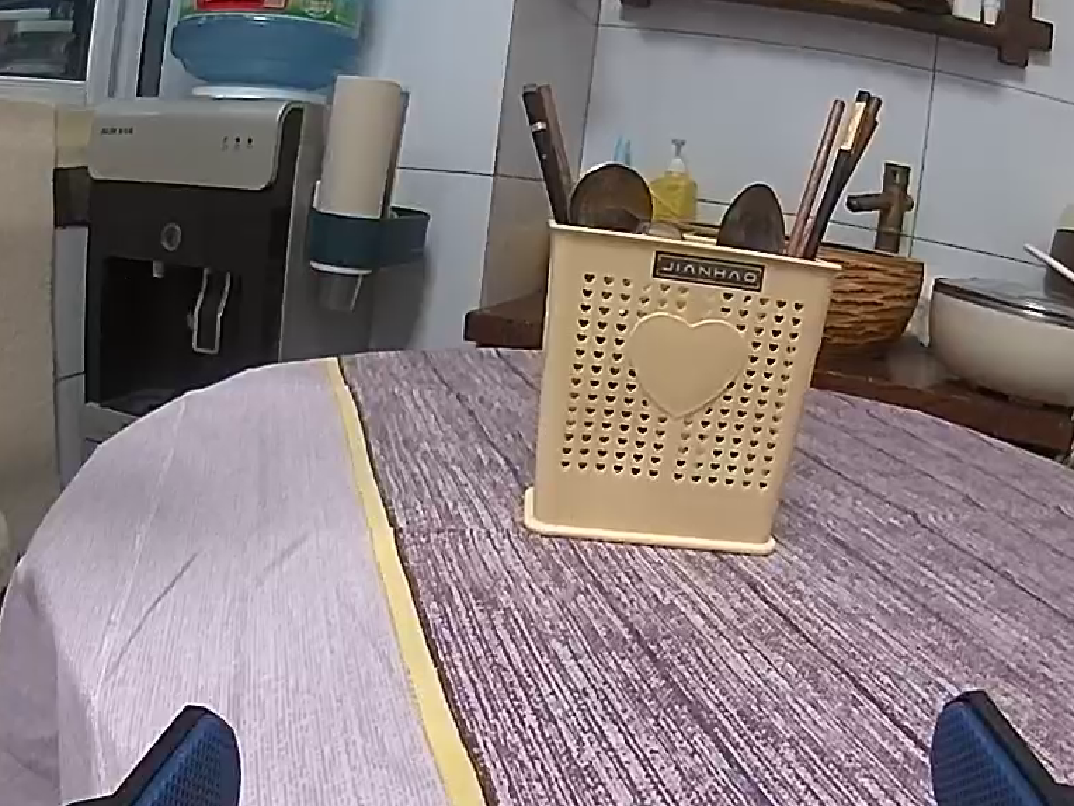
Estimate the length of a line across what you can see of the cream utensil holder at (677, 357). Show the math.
Actual span ≈ 13.0 cm
Opposite edges: (543, 379), (803, 405)
Span in pixels = √((803 − 543)² + (405 − 379)²) = 261 px
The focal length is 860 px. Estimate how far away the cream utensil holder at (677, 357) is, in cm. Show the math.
Depth = focal length × actual span ÷ span in pixels = 860 × 13.0 ÷ 261 = 42.8 cm
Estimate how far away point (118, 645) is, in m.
0.28
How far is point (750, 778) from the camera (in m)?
0.26
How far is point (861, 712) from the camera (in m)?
0.31
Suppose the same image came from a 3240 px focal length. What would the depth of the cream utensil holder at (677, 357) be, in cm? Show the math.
Depth = focal length × actual span ÷ span in pixels = 3240 × 13.0 ÷ 261 = 161.4 cm
